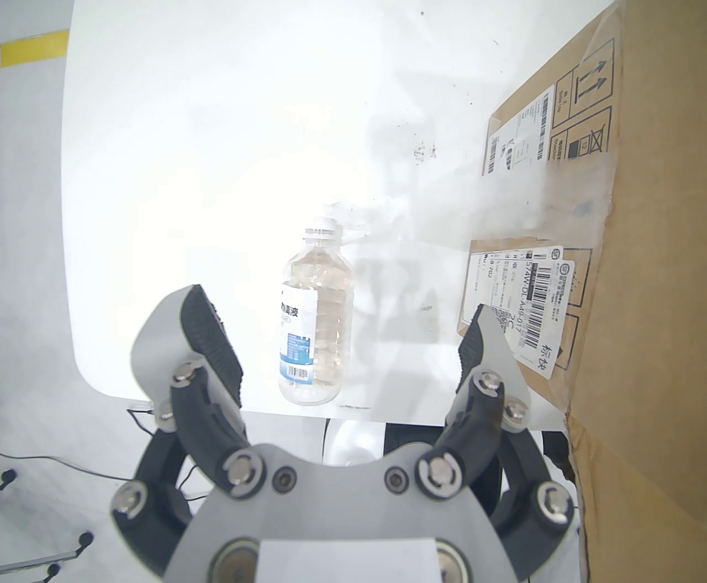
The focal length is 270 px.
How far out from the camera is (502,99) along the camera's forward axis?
263 millimetres

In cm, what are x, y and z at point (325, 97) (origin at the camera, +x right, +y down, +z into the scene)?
(-1.9, -20.4, 26.6)

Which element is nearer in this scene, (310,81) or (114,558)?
(310,81)

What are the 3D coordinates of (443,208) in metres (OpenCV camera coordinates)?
(0.108, -0.092, 0.284)

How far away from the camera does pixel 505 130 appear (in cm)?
23.5

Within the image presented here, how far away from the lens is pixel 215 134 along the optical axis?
0.273m

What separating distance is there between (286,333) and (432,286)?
168mm

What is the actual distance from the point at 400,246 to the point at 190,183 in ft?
0.791

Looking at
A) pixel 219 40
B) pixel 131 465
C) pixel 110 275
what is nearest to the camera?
pixel 219 40

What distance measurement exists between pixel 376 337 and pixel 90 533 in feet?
6.018

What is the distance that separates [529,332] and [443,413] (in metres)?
0.187

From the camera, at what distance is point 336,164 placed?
0.278m

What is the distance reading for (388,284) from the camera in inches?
11.72

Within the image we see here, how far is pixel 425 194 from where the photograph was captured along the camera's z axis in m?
0.281

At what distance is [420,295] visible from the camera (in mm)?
299

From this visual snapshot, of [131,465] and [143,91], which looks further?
[131,465]

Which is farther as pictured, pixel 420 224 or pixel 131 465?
pixel 131 465

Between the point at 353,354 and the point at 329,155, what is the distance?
0.222m

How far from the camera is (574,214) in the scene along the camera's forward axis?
0.146 metres

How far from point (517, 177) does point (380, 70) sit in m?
0.177

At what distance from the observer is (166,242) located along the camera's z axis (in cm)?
29.4

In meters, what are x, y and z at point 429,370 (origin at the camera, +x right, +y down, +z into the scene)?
(0.103, 0.091, 0.314)

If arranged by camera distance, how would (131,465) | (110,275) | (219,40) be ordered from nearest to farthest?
(219,40)
(110,275)
(131,465)
